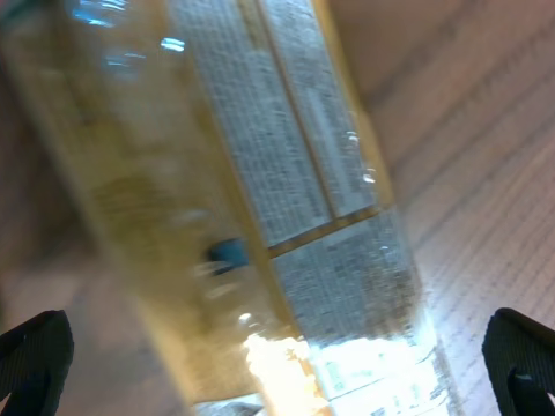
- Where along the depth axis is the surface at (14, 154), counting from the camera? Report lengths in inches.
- 4.7 in
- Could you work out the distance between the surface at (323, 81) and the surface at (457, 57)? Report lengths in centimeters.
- 6.2 cm
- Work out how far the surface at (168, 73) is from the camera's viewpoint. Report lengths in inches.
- 3.4 in
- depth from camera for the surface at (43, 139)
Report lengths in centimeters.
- 11.9 cm
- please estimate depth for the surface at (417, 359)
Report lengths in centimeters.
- 10.8 cm
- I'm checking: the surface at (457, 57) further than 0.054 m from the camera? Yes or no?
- yes
